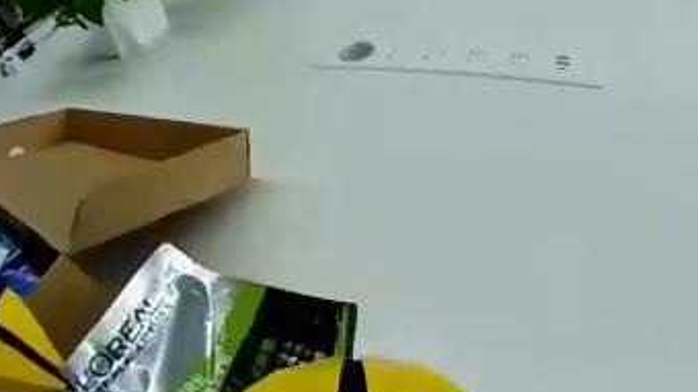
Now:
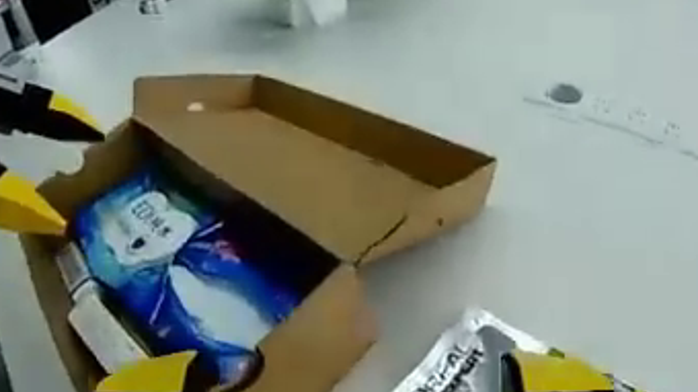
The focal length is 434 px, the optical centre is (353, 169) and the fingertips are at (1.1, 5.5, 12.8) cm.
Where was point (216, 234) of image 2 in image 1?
[18, 260]
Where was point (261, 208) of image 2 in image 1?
[23, 223]
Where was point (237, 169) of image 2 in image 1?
[20, 196]
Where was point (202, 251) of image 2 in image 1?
[8, 277]
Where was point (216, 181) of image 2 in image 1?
[6, 212]
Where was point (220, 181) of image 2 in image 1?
[4, 209]
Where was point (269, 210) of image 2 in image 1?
[28, 225]
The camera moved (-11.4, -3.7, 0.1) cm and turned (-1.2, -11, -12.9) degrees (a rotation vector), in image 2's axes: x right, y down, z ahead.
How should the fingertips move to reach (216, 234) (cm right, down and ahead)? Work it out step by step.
Match in image 1: (18, 260)
Lens distortion: too large to triangulate
Depth by eye ≈ 30.6 cm
Right of the camera ≈ -10.0 cm
Down from the camera ≈ 4.8 cm
From the fingertips = (right, down, depth) − fingertips = (-10.0, 4.8, 30.6) − (1.1, 5.5, 12.8) = (-11.1, -0.7, 17.8) cm
Would closing now pinch that exact spot? no
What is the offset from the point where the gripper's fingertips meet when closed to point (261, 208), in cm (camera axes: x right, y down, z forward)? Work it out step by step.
Match in image 1: (23, 223)
Lens distortion: too large to triangulate
Depth by eye ≈ 25.5 cm
Right of the camera = (x − centre x) × depth ÷ focal length = (261 − 353) × 25.5 ÷ 434 = -5.4 cm
Down from the camera = (y − centre y) × depth ÷ focal length = (208 − 169) × 25.5 ÷ 434 = 2.3 cm
From the fingertips = (right, down, depth) − fingertips = (-5.4, 2.3, 25.5) − (1.1, 5.5, 12.8) = (-6.5, -3.2, 12.7) cm
Would closing now pinch that exact spot? no
